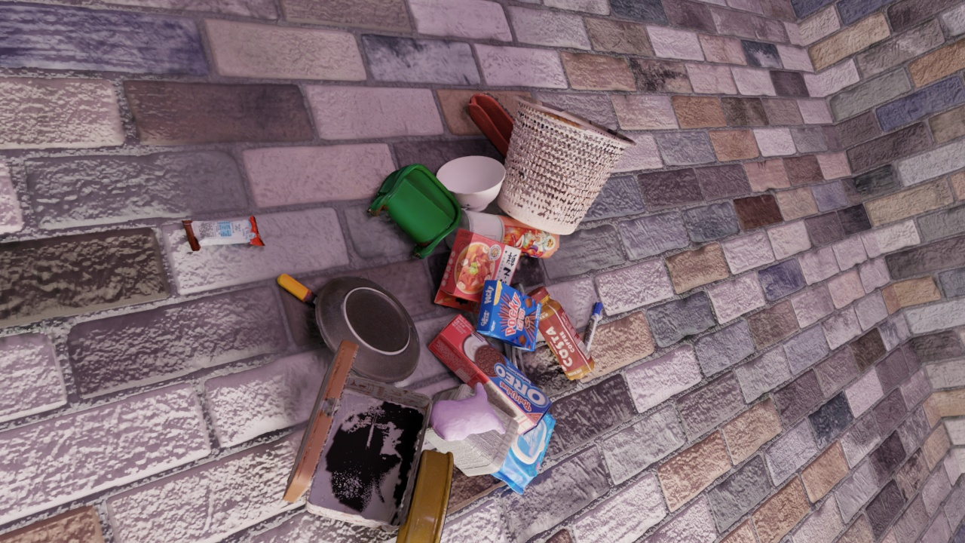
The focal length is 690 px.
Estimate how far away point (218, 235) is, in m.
0.900
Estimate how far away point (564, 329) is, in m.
1.218
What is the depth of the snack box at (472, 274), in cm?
112.3
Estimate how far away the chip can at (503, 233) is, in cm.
121.4
